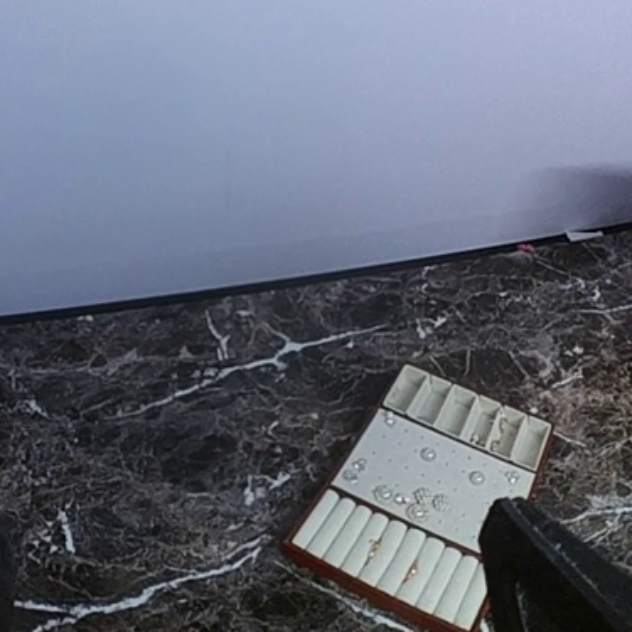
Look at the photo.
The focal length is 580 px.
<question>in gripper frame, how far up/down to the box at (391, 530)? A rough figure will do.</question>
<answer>0.26 m down</answer>
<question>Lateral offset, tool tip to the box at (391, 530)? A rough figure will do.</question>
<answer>0.11 m to the right</answer>
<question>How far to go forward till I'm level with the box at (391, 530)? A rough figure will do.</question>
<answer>0.20 m</answer>
